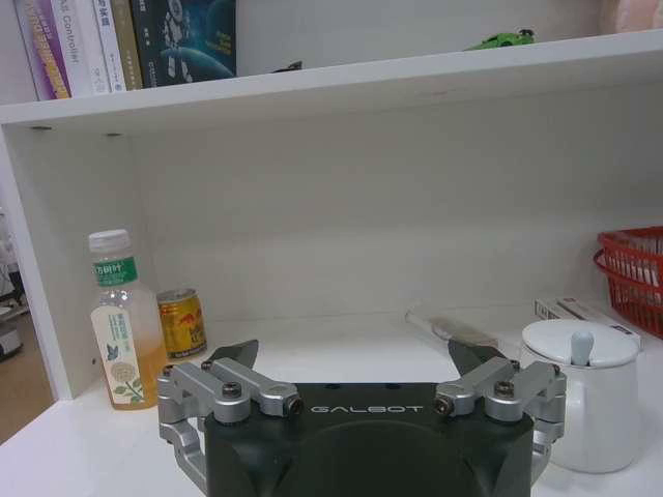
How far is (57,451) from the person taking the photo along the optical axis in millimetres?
404

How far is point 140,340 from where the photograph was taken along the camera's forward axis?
1.478ft

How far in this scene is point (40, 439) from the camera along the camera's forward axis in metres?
0.43

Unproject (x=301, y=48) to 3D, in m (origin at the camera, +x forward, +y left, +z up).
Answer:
(0.604, 0.048, 0.307)

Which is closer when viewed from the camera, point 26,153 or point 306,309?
point 26,153

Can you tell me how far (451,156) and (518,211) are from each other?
0.14 metres

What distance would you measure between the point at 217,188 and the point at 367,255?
10.55 inches

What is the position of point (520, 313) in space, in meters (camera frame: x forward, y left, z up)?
(0.632, -0.290, -0.092)

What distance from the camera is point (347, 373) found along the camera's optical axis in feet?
1.67

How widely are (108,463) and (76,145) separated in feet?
1.30

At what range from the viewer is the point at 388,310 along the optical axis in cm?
68.8

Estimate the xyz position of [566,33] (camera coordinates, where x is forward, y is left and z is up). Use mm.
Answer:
(567, -326, 310)

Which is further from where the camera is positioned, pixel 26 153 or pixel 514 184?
pixel 514 184

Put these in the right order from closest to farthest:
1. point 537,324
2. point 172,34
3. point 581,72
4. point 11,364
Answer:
point 537,324
point 581,72
point 172,34
point 11,364

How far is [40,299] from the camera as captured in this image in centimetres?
46.8

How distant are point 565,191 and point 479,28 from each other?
27.2 centimetres

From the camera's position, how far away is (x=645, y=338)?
52.1 centimetres

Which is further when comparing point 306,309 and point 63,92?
point 306,309

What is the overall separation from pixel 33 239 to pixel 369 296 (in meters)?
0.47

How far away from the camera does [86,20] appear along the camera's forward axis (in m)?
0.45

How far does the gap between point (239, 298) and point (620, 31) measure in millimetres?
631

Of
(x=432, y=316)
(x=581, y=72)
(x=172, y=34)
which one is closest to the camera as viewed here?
(x=581, y=72)

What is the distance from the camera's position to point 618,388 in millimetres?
304
